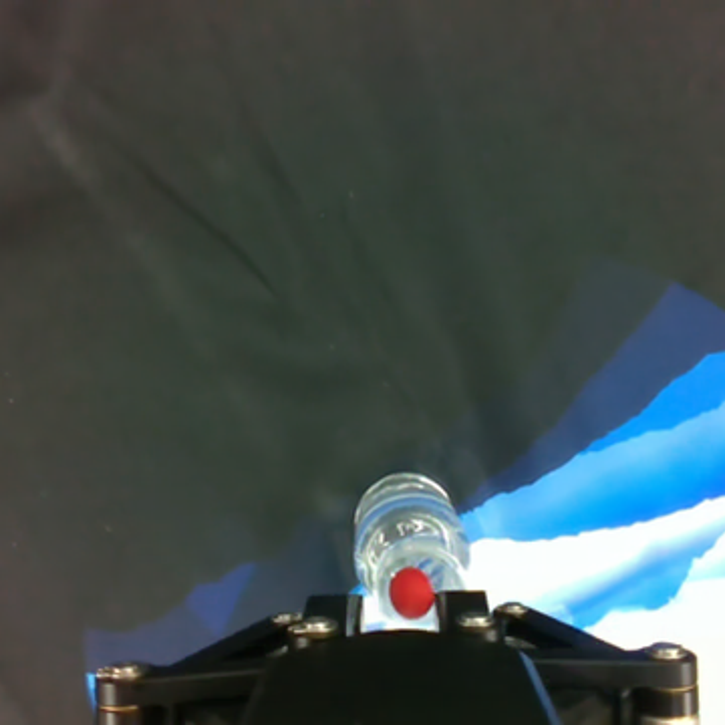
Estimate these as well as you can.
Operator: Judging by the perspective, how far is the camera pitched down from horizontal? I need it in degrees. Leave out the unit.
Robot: 79
